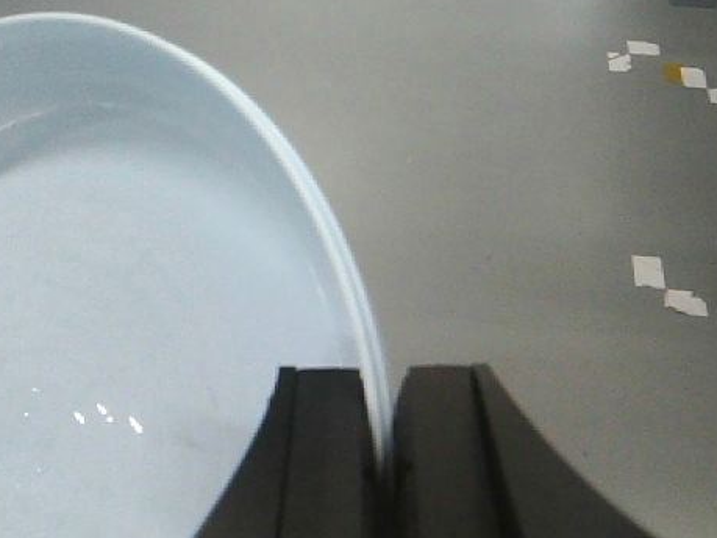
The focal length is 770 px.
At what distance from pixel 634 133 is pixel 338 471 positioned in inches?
64.25

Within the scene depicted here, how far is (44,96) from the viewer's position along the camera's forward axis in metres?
0.169

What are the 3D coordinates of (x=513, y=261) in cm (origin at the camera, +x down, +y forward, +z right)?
(-1.3, 137.5, 27.6)

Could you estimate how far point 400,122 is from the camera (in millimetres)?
1619

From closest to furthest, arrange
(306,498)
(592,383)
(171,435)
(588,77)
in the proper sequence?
1. (306,498)
2. (171,435)
3. (592,383)
4. (588,77)

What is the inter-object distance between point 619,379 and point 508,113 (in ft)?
2.166

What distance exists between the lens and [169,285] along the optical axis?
16.4cm

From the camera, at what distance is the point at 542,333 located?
1.280 metres

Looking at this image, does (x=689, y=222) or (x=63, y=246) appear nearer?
(x=63, y=246)

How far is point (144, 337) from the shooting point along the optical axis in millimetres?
164

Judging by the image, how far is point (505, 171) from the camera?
1525mm

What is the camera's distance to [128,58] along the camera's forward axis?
14.7 centimetres

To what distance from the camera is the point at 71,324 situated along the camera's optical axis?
0.554 ft

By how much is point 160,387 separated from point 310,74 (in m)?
1.628

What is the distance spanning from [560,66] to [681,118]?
29.4cm

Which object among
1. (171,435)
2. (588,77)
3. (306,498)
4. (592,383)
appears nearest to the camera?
(306,498)

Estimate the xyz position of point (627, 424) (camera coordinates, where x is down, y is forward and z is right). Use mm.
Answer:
(232, 1172, 402)

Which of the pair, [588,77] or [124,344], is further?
[588,77]

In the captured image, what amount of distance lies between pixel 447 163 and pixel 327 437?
1.474 m

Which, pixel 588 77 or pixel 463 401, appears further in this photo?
pixel 588 77

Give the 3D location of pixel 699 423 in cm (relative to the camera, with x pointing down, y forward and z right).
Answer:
(23.0, 117.1, 51.0)

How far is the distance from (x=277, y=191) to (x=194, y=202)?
0.092ft

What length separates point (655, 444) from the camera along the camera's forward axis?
115.3 centimetres
